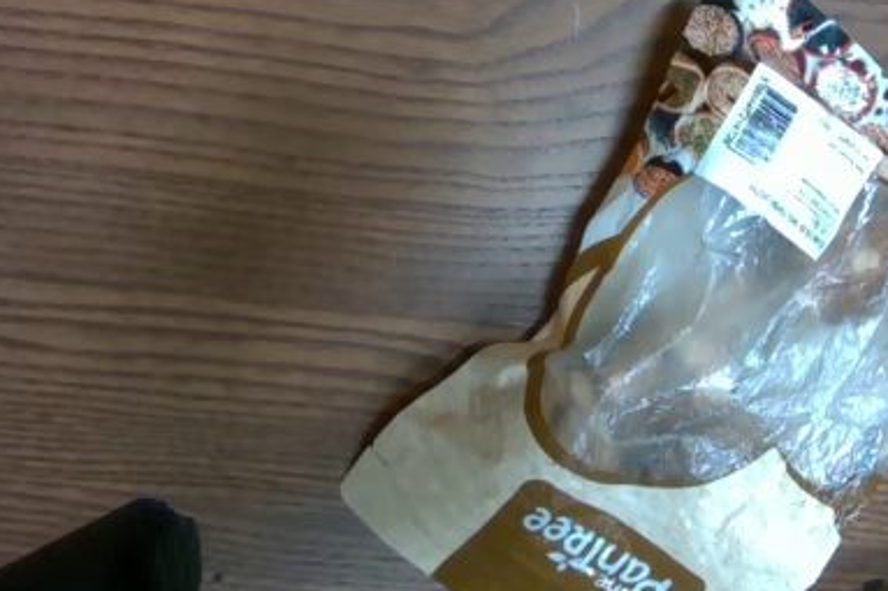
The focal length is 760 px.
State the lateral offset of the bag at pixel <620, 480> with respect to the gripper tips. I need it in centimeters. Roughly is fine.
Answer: right 2
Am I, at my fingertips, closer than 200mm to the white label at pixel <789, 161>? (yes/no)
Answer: yes
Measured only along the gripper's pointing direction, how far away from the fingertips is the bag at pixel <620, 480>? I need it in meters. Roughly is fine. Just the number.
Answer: 0.10
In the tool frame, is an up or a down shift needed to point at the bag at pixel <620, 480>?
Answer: down
